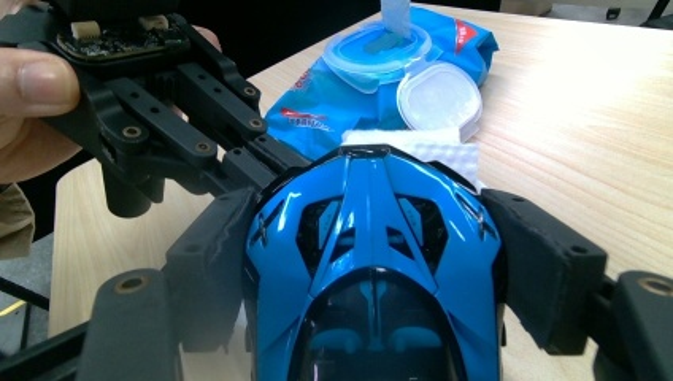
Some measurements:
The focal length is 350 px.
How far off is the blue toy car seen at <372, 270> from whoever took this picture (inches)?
Estimated at 2.7 in.
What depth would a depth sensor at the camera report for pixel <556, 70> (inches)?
About 13.3 in from the camera.
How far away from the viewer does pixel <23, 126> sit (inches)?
I'd estimate 5.7 in.
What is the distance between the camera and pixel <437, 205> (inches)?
3.0 in, roughly.
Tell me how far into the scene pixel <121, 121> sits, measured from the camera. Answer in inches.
The depth is 4.4 in.
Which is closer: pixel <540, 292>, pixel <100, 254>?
Pixel <540, 292> is closer.
